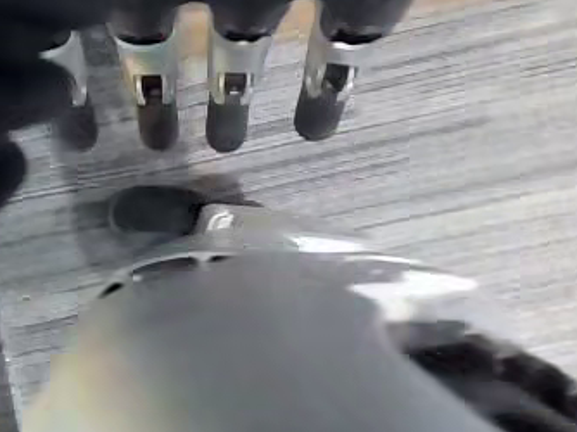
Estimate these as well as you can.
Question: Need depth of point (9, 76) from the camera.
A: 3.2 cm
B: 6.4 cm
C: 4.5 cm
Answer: B

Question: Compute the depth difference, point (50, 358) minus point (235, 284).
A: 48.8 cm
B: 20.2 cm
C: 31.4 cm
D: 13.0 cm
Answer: A

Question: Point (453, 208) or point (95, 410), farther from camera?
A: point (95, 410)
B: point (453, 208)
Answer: B

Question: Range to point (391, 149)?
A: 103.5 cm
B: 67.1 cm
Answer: B

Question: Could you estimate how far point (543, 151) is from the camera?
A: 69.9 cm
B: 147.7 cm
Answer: A

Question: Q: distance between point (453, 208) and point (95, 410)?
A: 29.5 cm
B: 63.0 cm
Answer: B

